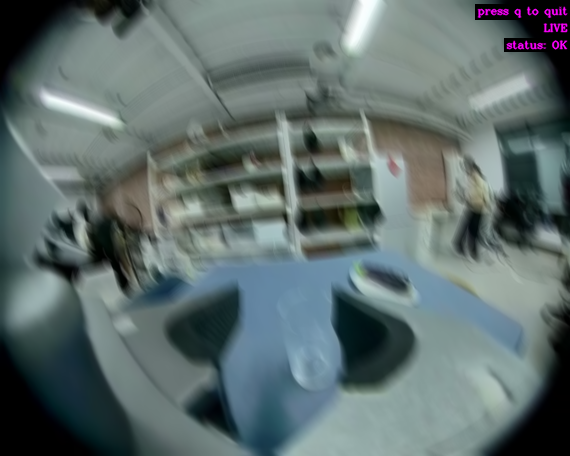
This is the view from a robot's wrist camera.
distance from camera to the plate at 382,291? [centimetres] I'd estimate 25.7 cm.
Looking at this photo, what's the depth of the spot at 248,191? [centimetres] It's about 142.8 cm away.
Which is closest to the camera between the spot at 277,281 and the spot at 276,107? The spot at 277,281 is nearer.
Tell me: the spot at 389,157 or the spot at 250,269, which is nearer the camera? The spot at 250,269 is the nearer one.
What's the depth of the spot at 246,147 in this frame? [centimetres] 163.0 cm or so.
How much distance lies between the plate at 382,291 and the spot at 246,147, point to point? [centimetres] I'd say 196.1 cm.
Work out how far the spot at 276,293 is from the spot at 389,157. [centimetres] ~188.3 cm
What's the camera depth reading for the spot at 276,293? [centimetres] Estimated at 34.3 cm.
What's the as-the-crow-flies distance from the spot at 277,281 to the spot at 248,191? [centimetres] About 121.3 cm, straight-line.
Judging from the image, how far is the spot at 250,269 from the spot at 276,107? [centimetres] Looks like 229.9 cm.
